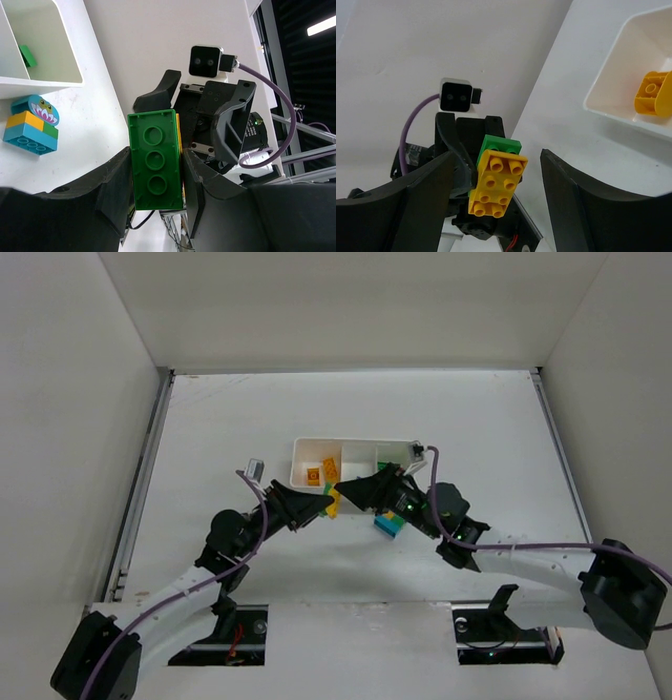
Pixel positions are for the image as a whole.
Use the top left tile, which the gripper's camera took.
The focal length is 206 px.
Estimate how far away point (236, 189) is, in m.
0.07
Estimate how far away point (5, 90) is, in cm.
22.1
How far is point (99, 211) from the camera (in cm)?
6.7
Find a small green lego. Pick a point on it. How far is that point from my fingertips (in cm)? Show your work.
Where the fingertips would meet: pixel (160, 151), depth ≈ 14.9 cm
Small green lego: pixel (28, 54), depth ≈ 31.0 cm
Forward = object depth - fingertip depth = 31.0 - 14.9 = 16.1 cm
Right of the fingertips ≈ -20.9 cm
Down from the fingertips ≈ -12.9 cm
Distance = √(forward² + right² + down²) = √(16.1² + (-20.9)² + (-12.9)²) = 29.4 cm
